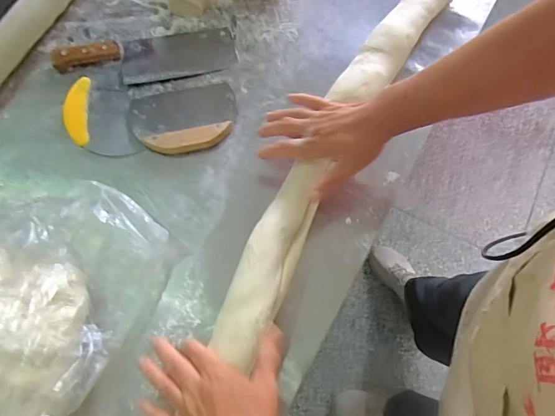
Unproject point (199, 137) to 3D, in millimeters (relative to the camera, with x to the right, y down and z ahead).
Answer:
(-111, -100, 596)

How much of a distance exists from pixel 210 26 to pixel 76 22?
22.1 centimetres

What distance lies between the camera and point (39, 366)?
433 millimetres

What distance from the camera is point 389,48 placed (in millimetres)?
604

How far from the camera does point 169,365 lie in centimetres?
44.8

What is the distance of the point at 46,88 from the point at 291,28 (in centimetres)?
39.0

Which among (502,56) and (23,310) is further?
(23,310)

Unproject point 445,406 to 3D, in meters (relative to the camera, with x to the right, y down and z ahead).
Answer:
(0.235, 0.278, 0.587)

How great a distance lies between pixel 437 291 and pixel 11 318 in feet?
2.63

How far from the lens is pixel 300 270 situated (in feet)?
1.81

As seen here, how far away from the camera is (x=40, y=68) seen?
0.65 meters

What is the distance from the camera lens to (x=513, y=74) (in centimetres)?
37.5

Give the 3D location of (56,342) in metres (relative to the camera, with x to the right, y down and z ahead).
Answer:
(-0.231, 0.141, 0.440)

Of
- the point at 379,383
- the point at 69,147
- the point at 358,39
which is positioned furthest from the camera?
the point at 379,383

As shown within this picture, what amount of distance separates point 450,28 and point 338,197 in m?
0.36

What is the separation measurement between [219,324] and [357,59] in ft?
1.35

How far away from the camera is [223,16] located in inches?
27.41

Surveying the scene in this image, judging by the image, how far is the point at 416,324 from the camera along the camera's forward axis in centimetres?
106.6

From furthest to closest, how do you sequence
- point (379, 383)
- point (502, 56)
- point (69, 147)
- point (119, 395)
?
point (379, 383) → point (69, 147) → point (119, 395) → point (502, 56)

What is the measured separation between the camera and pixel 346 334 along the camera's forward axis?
1.25 metres

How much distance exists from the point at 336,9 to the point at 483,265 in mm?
979

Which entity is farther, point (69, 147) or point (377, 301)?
point (377, 301)
